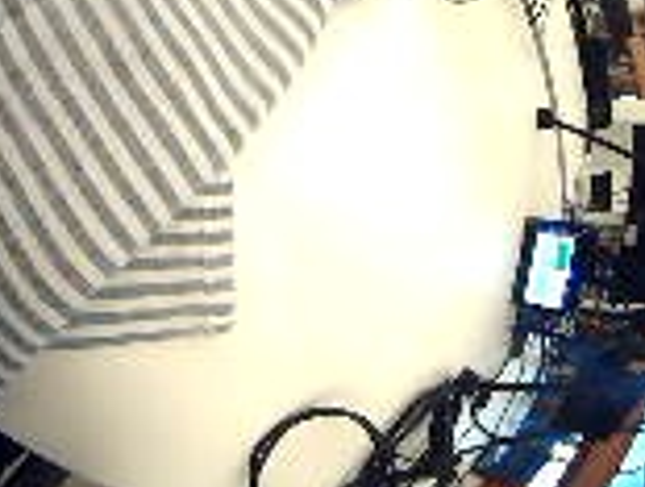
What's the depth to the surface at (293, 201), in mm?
The distance between the lens and the surface at (293, 201) is 171 mm.
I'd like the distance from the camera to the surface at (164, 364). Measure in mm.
The estimated depth of the surface at (164, 364) from the camera is 152 mm.
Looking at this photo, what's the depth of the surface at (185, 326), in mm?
As far as I can tell, the surface at (185, 326) is 143 mm from the camera.
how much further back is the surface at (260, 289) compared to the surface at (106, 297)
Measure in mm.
The surface at (260, 289) sits deeper in the scene than the surface at (106, 297), by 61 mm.
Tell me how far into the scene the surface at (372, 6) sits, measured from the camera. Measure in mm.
The image puts the surface at (372, 6) at a depth of 175 mm.
